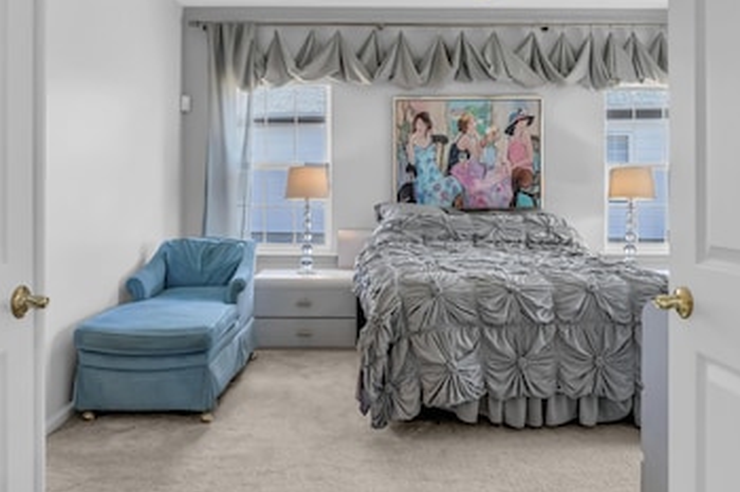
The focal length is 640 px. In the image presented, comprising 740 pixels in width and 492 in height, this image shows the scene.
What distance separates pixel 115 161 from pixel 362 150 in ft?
6.71

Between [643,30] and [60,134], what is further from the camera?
[643,30]

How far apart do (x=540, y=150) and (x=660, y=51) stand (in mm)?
1252

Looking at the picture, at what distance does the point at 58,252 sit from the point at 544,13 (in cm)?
401

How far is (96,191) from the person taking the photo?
3.54 metres

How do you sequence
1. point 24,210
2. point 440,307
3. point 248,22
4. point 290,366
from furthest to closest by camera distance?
point 248,22
point 290,366
point 440,307
point 24,210

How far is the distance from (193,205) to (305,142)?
41.0 inches

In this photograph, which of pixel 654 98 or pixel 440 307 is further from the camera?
pixel 654 98

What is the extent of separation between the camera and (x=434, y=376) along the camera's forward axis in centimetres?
303

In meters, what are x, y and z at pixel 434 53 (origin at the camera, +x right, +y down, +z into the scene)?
(0.51, -1.55, 5.03)

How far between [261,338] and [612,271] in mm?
2437

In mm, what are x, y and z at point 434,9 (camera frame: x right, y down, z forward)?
(516, -1916, 5041)

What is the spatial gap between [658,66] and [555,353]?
3111 millimetres

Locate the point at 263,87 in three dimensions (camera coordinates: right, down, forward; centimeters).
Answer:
(-87, -130, 512)

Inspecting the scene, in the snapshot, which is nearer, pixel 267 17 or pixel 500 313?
pixel 500 313

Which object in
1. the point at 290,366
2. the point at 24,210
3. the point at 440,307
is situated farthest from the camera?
the point at 290,366

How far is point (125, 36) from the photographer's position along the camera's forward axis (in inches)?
151

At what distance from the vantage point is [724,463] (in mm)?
1142

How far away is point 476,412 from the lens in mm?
3149

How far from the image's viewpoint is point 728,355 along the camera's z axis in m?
1.12

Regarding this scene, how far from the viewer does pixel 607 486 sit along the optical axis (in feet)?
8.47

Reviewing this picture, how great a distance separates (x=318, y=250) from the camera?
208 inches

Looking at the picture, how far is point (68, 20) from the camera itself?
10.1 feet
